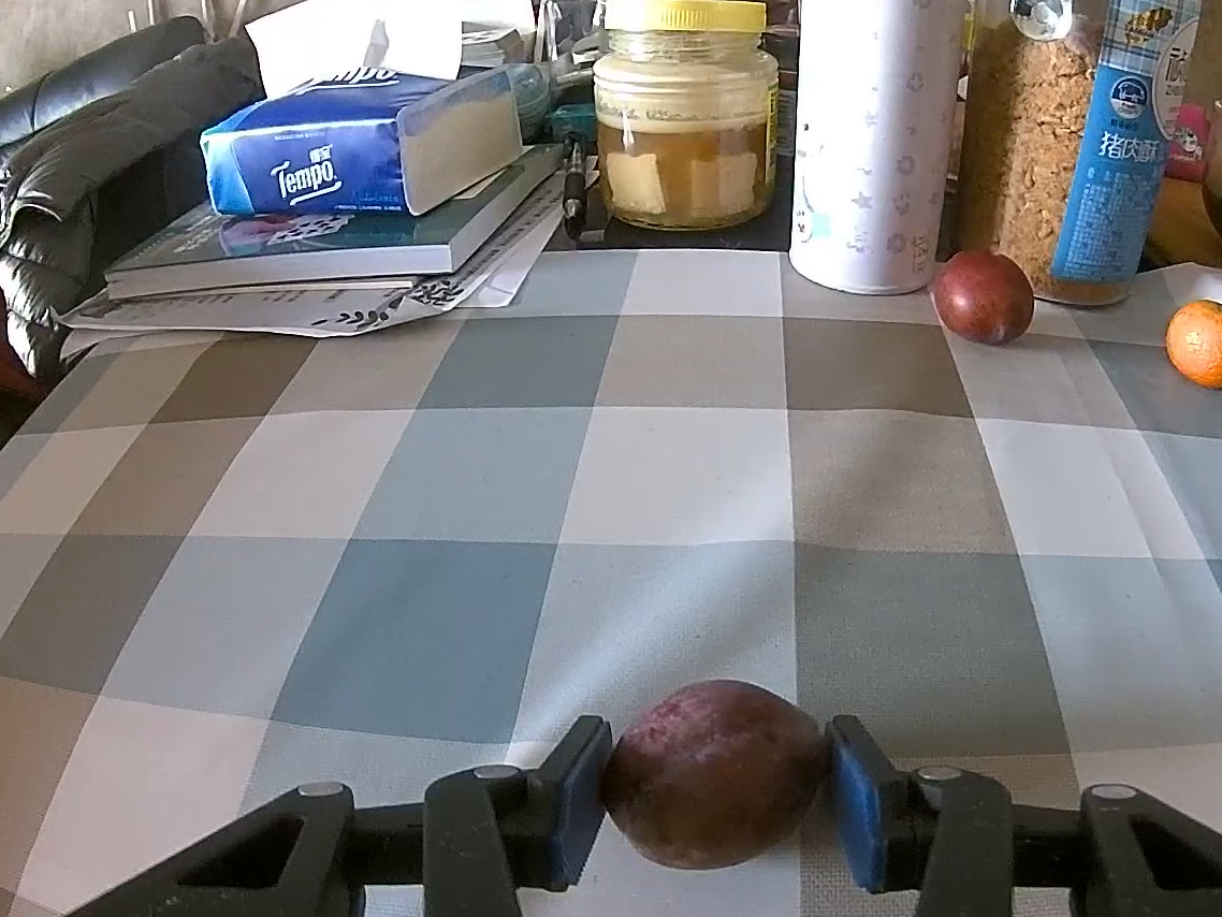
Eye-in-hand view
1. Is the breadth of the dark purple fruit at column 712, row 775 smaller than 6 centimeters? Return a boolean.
true
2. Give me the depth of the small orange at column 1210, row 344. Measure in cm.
26.6 centimeters
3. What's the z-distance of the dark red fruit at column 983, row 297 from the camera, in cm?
27.3 centimeters
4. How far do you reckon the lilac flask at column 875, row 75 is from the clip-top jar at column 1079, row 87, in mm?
81 millimeters
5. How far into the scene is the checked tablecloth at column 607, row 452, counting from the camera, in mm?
242 millimeters
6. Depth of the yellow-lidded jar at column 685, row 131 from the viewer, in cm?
32.2 centimeters
